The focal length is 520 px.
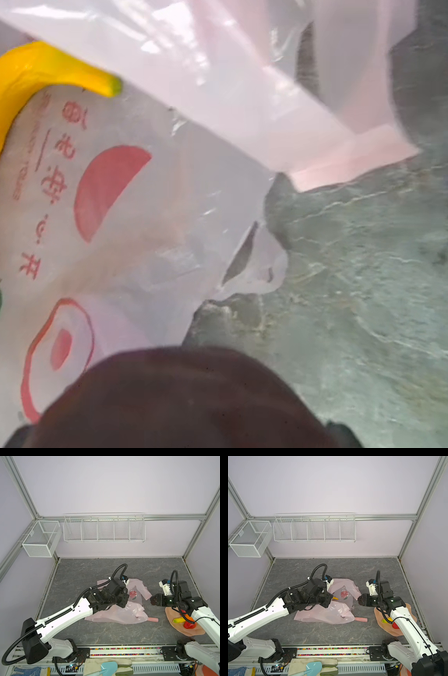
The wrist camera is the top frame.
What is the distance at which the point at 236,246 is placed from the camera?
0.254 meters

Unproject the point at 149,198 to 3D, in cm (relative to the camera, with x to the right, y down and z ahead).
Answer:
(-4.0, -1.4, 27.3)

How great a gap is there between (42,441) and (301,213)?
0.179m

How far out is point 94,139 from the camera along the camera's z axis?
0.945ft

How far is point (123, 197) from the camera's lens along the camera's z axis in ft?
0.921

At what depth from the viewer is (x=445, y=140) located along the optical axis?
0.714 ft

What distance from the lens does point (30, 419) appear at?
0.301m

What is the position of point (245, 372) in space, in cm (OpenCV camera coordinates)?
(0.3, 2.2, 8.9)

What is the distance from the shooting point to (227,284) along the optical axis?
0.256 m

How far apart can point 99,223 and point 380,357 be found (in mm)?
153

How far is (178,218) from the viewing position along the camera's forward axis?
26.6 cm

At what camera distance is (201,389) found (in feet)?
0.275

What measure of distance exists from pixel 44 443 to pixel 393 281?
0.178m

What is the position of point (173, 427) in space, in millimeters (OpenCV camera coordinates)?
(-8, 27, 78)

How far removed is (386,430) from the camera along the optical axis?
0.230 meters
